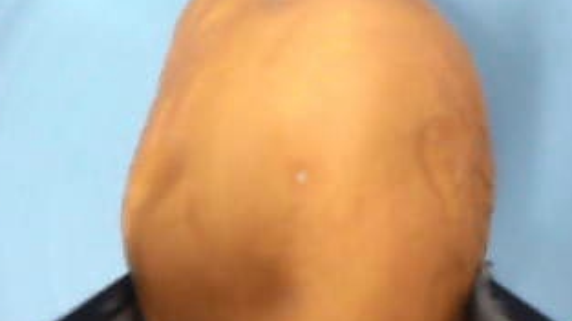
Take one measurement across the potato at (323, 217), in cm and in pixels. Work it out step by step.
Actual size: about 5.3 cm
Opposite edges: (129, 184), (486, 246)
Size in pixels = sqrt((486 - 129)^2 + (246 - 184)^2) = 362 px
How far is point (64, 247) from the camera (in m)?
0.17
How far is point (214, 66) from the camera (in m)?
0.11
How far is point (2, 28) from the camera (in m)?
0.18
